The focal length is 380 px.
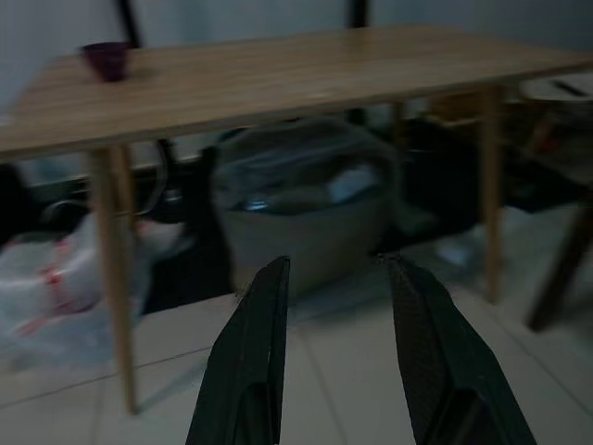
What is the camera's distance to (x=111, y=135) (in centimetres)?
56.0

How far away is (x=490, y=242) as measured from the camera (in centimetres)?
101.0

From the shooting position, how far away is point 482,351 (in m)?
0.07

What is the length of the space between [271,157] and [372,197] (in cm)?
29.7

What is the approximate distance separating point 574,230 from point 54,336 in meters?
1.34

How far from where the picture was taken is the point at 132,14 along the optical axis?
1245 millimetres

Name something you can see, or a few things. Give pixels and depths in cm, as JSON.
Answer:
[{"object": "dark purple cup", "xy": [107, 60], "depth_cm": 75.0}]

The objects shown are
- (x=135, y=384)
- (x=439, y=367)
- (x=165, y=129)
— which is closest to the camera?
(x=439, y=367)

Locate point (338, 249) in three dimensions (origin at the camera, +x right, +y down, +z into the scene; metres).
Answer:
(0.118, 0.095, 1.041)

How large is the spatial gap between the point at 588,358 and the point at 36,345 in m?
1.45

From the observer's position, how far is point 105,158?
67.2cm

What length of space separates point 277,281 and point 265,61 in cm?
86.4

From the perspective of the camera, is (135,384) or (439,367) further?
(135,384)

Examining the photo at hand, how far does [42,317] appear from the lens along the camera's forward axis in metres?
1.01

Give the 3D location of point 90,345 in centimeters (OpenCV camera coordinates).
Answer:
(-57.9, 36.7, 104.9)

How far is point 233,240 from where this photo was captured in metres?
1.07

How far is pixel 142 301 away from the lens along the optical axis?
1.18 metres

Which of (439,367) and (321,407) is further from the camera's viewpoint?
(321,407)
